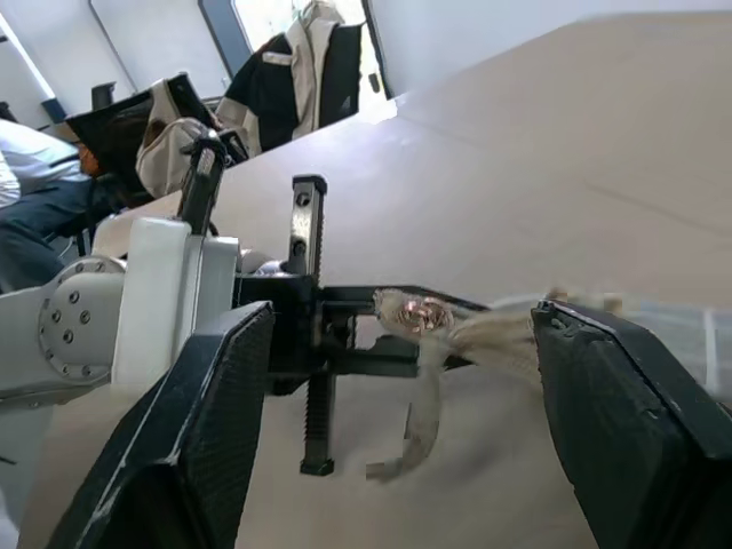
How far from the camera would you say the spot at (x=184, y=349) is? About 7.4 centimetres.
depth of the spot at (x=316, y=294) About 16.1 centimetres.
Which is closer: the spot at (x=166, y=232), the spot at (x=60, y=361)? The spot at (x=166, y=232).
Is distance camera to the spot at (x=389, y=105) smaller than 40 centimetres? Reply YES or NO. NO.
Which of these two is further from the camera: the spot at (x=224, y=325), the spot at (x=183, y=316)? The spot at (x=183, y=316).
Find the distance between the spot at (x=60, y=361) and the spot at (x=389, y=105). About 57.1 centimetres.
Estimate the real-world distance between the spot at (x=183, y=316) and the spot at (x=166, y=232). About 2.5 centimetres.
